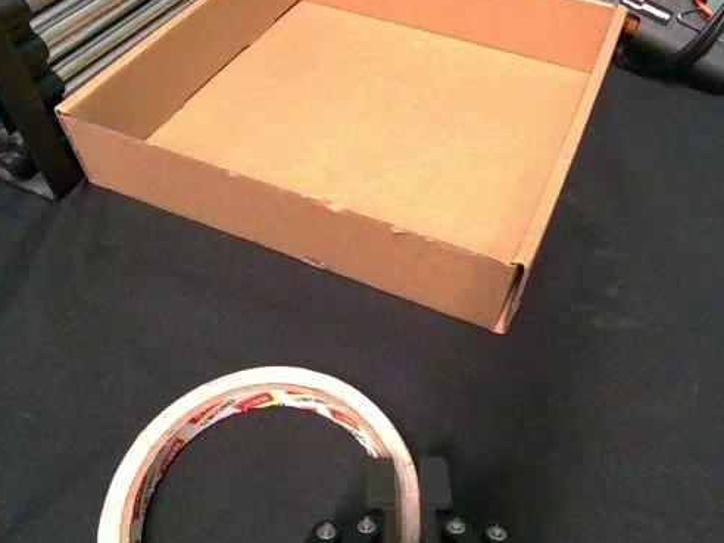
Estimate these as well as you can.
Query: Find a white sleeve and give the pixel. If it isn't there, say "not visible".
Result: not visible
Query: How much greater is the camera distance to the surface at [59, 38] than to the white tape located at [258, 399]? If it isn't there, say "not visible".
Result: 4.6cm.
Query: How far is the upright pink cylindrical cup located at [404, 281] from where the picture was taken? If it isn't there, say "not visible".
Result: not visible
